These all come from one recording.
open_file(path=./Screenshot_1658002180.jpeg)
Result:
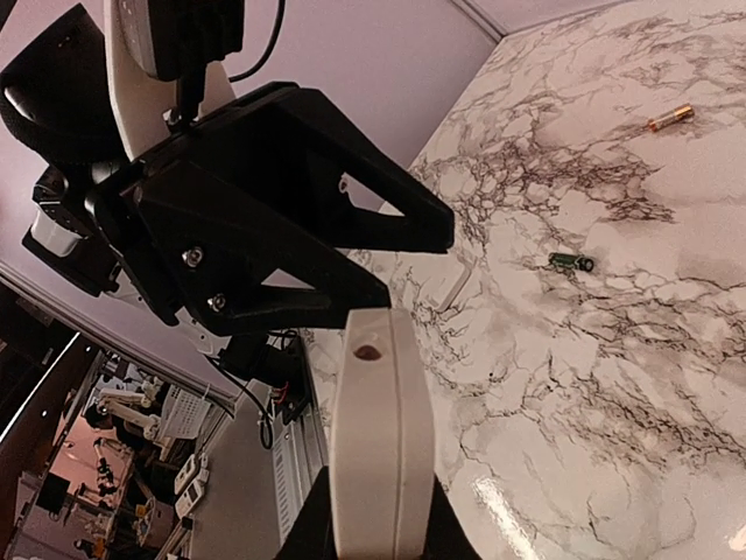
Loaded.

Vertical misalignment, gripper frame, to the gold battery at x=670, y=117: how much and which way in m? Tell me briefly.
The gold battery at x=670, y=117 is 0.10 m up.
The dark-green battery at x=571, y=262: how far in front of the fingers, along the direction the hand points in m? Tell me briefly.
Roughly 0.20 m ahead of the tips.
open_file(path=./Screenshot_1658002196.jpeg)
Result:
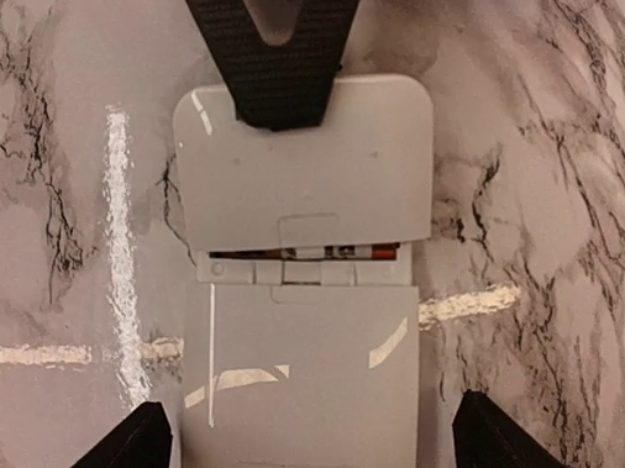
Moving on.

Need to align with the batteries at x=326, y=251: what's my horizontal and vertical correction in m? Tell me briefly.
About 0.00 m to the right and 0.04 m up.
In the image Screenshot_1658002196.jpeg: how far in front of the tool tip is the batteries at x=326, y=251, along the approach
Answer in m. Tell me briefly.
Approx. 0.02 m.
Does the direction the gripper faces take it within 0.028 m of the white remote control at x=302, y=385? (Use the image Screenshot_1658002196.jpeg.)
yes
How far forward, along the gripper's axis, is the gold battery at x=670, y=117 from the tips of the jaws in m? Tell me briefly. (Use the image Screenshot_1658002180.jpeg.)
0.22 m more.
